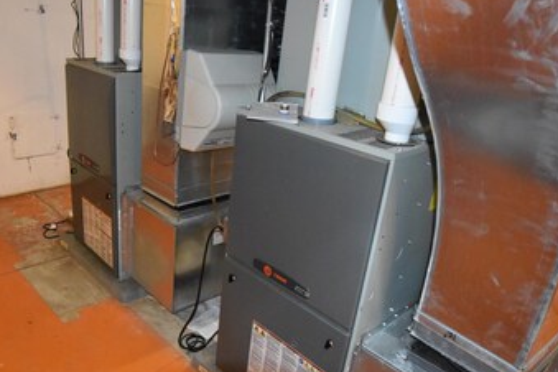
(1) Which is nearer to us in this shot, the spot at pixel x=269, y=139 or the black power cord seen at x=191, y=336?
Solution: That would be the spot at pixel x=269, y=139.
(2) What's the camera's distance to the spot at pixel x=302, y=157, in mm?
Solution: The depth is 1296 mm.
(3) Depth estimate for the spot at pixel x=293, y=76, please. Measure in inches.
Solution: 60.4 in from the camera.
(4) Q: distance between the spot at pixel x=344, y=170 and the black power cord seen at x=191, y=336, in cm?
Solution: Roughly 102.0 cm.
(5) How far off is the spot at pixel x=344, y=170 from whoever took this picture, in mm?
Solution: The depth is 1223 mm.
